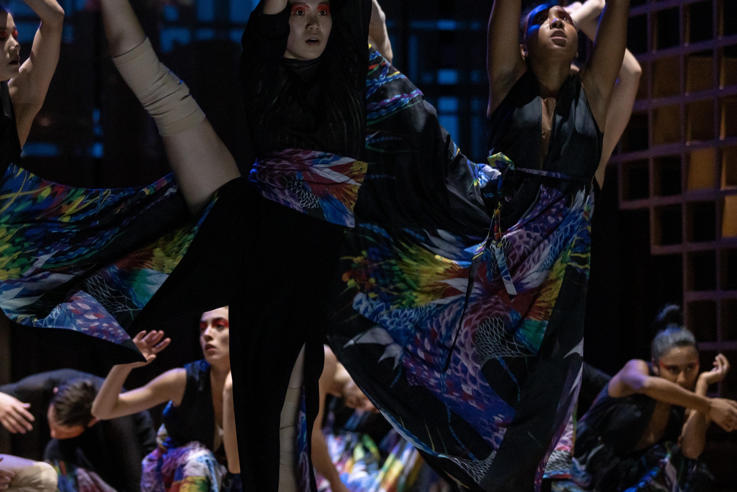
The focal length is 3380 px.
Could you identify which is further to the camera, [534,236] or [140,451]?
[140,451]

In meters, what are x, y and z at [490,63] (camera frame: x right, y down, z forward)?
(0.31, -0.46, 8.59)

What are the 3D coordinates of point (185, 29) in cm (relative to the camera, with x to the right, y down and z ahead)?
(-79, -93, 1450)

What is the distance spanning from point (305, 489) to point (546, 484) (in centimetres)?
242

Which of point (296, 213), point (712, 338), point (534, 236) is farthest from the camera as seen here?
point (712, 338)

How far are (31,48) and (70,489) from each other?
3.50 m

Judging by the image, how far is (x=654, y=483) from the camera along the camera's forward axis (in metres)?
11.1

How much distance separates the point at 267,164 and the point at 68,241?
0.55 m

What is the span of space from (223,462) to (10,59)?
3342mm

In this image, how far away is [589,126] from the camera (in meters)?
8.39

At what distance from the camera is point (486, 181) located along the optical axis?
360 inches

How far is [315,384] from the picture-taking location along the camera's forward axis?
273 inches

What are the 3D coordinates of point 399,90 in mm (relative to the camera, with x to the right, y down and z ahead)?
(83, -424, 9237)

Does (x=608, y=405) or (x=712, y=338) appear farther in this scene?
(x=712, y=338)

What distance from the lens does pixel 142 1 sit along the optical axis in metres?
14.4

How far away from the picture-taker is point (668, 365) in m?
11.5

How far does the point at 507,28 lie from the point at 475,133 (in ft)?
21.4

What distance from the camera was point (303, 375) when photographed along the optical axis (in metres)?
6.89

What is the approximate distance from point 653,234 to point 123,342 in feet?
21.3

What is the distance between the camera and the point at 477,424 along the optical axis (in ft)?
27.3

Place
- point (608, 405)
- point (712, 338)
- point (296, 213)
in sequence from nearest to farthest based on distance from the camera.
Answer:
point (296, 213) < point (608, 405) < point (712, 338)

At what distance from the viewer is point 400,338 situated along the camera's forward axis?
28.1 ft

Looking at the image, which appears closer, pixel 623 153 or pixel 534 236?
pixel 534 236
